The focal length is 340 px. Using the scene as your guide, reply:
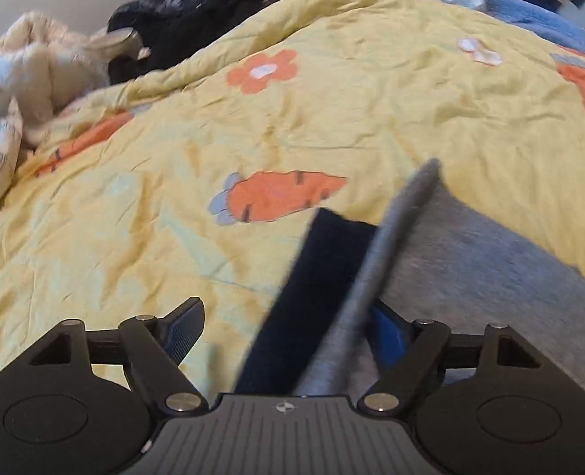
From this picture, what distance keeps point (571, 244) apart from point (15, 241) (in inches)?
19.28

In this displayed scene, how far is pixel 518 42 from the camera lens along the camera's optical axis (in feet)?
1.053

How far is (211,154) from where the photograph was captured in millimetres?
281

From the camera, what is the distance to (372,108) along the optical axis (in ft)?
0.915

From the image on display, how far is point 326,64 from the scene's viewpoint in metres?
0.341

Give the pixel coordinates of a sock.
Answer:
[359, 278]

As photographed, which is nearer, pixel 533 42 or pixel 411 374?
pixel 411 374

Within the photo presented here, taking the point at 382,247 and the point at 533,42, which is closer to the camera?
the point at 382,247

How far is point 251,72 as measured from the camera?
367 millimetres

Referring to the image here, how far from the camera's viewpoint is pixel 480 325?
0.506 ft

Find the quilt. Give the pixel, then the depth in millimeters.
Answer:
(287, 125), 287 millimeters

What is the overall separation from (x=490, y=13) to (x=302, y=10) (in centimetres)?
39.3

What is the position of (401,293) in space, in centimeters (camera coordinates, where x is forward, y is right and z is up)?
(17.0, 5.8, -3.0)

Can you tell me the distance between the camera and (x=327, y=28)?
384 mm

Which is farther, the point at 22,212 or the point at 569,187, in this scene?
the point at 22,212

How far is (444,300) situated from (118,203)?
0.854 ft

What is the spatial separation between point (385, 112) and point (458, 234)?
0.138m

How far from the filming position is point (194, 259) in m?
0.219

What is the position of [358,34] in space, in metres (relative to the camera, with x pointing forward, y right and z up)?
(0.368, 0.085, 0.257)
